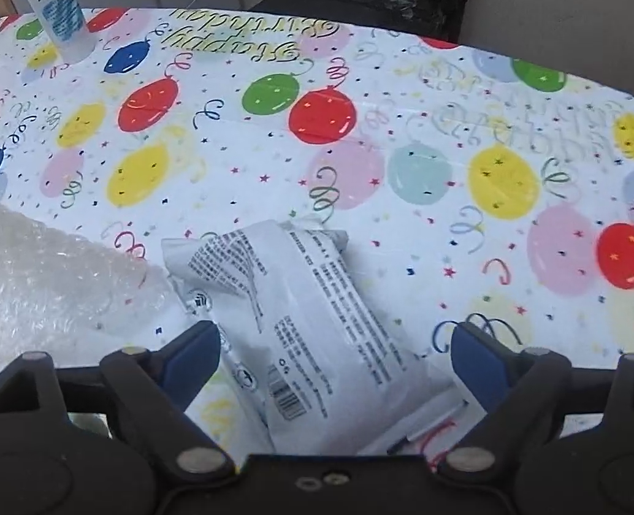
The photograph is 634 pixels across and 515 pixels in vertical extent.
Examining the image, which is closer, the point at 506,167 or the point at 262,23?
the point at 506,167

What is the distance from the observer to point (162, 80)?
0.300m

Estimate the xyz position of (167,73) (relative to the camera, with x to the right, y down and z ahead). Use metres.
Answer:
(-0.111, -0.133, 0.303)

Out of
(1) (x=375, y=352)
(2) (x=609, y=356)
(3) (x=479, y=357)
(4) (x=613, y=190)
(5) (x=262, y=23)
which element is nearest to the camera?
(3) (x=479, y=357)

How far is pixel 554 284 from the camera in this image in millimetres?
202

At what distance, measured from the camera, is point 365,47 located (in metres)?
0.297

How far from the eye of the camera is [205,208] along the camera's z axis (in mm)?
242

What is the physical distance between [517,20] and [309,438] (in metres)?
0.991

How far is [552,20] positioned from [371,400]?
3.217ft

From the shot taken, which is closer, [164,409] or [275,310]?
[164,409]

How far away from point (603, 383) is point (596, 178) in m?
0.195

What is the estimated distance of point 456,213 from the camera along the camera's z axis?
0.227m

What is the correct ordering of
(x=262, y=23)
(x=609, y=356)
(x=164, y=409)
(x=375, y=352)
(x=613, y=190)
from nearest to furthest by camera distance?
1. (x=164, y=409)
2. (x=375, y=352)
3. (x=609, y=356)
4. (x=613, y=190)
5. (x=262, y=23)

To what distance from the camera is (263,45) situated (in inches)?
12.10

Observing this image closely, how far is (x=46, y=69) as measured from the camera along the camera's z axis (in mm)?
334

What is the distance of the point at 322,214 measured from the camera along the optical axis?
0.767 ft

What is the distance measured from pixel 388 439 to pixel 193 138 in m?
0.205

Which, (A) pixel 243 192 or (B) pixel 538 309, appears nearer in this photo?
(B) pixel 538 309

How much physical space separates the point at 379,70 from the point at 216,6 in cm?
80.9

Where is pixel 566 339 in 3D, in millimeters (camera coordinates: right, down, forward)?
(116, 40, 188)

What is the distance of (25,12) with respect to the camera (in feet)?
1.475

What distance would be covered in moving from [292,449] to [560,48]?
1.033m

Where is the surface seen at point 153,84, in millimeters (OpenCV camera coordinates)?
(-119, -122, 298)
